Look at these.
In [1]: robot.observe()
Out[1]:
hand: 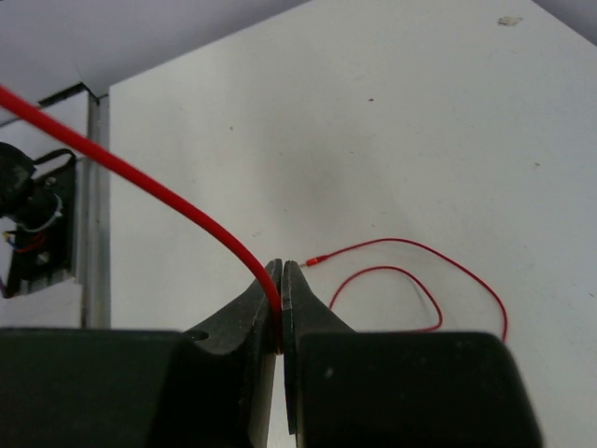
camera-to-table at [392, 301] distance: 37.1 cm.
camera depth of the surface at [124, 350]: 3.3 cm.
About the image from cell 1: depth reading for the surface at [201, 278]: 43.9 cm.
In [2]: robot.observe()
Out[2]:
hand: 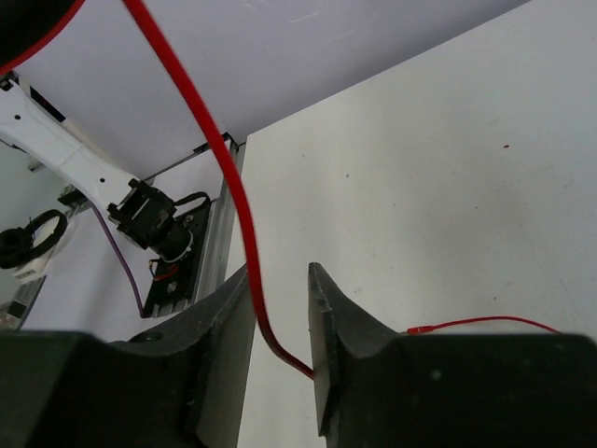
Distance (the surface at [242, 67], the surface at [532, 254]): 60.8 cm.
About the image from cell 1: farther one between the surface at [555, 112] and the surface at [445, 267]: The surface at [555, 112].
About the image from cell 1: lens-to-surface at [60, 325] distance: 45.5 cm.
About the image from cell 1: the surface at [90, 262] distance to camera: 50.0 cm.
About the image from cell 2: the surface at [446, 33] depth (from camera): 67.0 cm.
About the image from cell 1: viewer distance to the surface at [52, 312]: 46.7 cm.
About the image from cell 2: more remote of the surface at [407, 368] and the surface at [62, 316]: The surface at [62, 316].
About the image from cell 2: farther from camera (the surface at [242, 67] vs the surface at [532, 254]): The surface at [242, 67].
